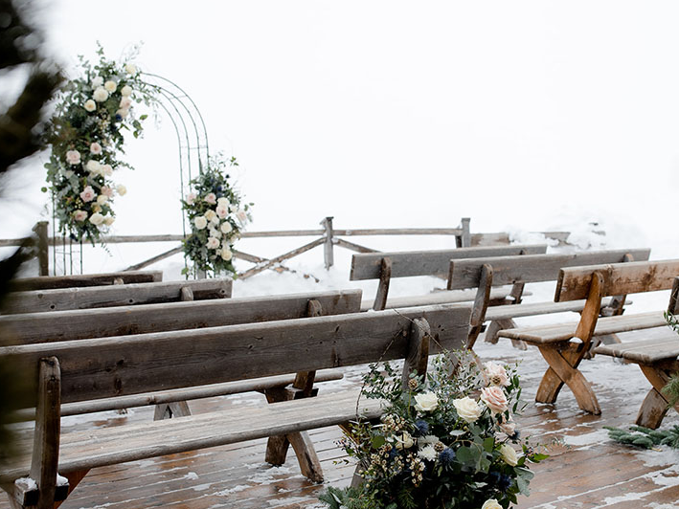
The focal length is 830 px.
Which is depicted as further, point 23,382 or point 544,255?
point 544,255

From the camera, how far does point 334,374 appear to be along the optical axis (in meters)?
3.89

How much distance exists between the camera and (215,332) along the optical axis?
2542 millimetres

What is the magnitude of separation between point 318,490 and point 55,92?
3.00 meters

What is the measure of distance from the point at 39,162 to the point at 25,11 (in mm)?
99

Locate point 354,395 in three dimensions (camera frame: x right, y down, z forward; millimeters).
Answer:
(61, 557, 3255)

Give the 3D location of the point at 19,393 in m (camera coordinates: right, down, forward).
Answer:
(-0.19, 0.08, 0.51)

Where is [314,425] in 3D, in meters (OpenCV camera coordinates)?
(-0.09, 0.60, 2.90)

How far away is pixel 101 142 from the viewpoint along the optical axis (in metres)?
6.32

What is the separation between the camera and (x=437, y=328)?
2.96 metres

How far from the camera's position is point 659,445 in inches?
147

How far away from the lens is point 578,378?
4406 mm

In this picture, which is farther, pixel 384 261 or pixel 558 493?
pixel 384 261

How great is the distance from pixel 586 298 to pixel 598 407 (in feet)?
1.96

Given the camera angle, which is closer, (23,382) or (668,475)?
(23,382)

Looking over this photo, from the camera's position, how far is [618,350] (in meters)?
4.01

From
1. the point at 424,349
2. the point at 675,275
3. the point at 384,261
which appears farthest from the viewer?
the point at 384,261

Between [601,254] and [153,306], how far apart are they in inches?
140

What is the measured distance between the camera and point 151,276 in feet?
17.4

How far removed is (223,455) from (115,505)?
68 cm

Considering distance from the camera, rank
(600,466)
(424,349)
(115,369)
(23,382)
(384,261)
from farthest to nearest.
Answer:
(384,261)
(600,466)
(424,349)
(115,369)
(23,382)

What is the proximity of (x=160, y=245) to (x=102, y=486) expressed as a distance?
42.7ft

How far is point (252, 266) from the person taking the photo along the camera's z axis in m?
11.9
